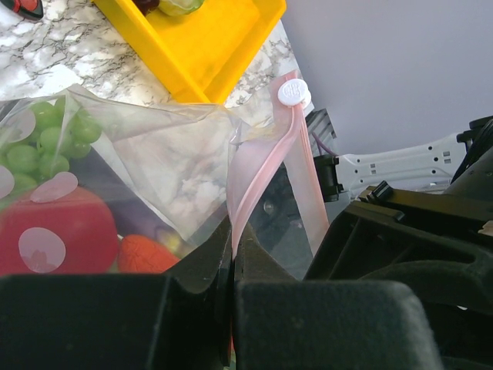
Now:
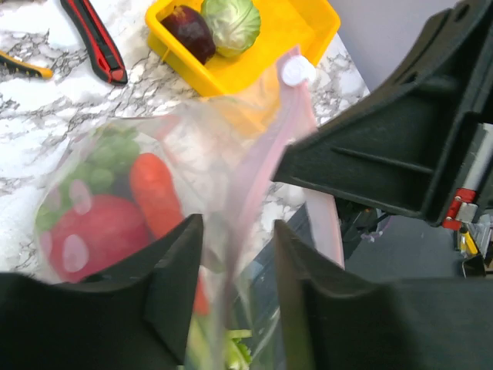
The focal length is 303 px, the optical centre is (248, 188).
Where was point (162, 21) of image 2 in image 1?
out of view
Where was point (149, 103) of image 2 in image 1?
[71, 50]
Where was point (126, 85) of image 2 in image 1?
[41, 21]
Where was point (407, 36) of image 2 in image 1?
[343, 34]
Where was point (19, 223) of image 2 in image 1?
out of view
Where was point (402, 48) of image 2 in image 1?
[338, 45]
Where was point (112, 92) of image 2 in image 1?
[19, 24]
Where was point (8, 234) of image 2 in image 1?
out of view
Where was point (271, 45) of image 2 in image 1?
[216, 15]
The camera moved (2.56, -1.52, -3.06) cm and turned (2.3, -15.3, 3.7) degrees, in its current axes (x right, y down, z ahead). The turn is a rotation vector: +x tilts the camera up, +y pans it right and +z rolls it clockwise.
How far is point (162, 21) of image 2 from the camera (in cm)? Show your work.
Match in image 1: out of view, so can't triangulate
Depth by eye ≈ 41.7 cm
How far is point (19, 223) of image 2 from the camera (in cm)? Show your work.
Match in image 1: out of view, so can't triangulate
Depth by eye ≈ 32.9 cm
